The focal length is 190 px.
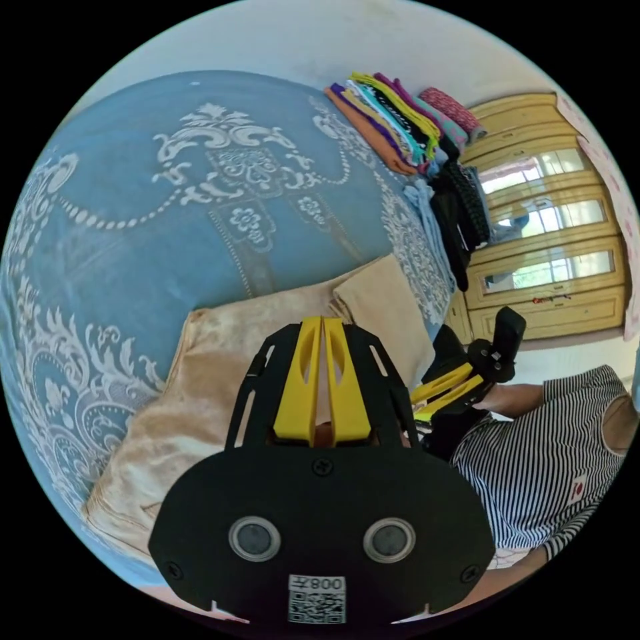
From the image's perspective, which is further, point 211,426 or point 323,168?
point 323,168

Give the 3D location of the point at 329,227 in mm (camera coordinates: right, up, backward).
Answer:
(13, 229, -394)

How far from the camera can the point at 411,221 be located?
678 millimetres

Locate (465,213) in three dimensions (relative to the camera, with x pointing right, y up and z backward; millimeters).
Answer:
(895, 719, -855)

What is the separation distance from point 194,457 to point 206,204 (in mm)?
380

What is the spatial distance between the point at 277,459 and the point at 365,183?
2.344 ft

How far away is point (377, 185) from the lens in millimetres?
557

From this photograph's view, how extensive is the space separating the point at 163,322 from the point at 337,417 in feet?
0.875

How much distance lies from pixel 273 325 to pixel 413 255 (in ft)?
1.981

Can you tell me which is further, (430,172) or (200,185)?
(430,172)

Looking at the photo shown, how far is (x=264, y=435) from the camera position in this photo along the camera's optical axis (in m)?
0.060

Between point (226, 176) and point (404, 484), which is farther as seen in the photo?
point (226, 176)

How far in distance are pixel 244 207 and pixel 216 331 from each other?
0.230 m

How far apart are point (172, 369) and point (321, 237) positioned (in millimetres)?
364

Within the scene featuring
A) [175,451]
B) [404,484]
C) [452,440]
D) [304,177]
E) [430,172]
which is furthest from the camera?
[430,172]

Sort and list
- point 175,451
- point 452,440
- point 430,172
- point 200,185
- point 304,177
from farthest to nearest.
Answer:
point 430,172 → point 452,440 → point 304,177 → point 200,185 → point 175,451

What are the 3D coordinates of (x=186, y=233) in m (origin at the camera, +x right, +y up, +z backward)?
(-0.214, 0.146, -0.223)

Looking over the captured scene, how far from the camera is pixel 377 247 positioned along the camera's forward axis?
19.27 inches

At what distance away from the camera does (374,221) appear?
50.4 cm

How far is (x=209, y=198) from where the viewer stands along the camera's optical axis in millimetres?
242

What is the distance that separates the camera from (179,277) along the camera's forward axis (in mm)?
218

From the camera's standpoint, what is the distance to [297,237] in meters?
0.342

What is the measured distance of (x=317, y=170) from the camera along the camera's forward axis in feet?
1.295
